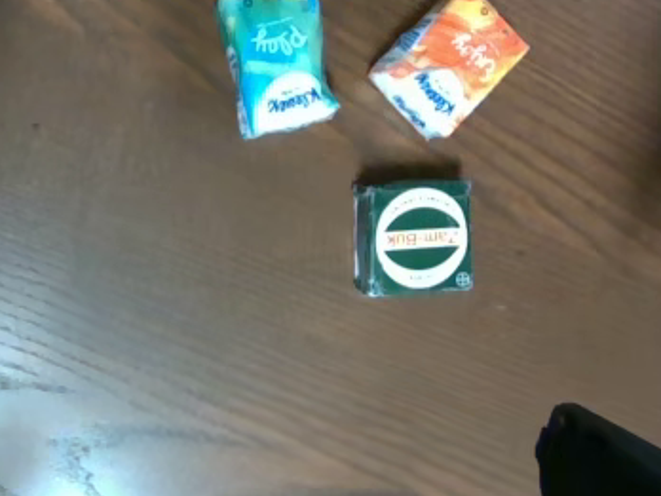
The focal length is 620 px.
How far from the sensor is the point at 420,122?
35.3 cm

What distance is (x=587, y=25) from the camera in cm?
40.6

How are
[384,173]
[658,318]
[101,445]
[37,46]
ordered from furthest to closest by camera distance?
[658,318] → [384,173] → [101,445] → [37,46]

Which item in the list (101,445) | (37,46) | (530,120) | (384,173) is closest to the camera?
(37,46)

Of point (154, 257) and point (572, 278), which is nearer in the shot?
point (154, 257)

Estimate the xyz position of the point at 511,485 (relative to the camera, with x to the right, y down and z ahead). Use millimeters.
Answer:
(113, 152, 421)

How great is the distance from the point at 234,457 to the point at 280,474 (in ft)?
0.099

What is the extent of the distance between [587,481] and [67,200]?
0.290 meters

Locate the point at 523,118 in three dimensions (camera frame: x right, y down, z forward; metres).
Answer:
(0.116, -0.080, 0.397)

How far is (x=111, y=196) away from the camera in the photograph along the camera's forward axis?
320 millimetres

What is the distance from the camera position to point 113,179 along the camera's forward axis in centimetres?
32.0

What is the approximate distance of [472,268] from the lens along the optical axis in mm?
368

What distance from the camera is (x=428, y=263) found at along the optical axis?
14.08 inches

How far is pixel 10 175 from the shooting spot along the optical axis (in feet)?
0.991

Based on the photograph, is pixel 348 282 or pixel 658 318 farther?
pixel 658 318

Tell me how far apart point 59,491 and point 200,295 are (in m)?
0.133

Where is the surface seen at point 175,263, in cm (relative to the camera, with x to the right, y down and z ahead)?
(-8.7, 0.9, 33.6)

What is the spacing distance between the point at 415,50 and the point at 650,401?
28.7 cm

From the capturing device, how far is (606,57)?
412mm

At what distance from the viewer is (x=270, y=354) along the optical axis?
0.359 meters

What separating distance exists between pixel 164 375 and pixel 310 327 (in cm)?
8.8

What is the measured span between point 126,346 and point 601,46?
34.4 centimetres
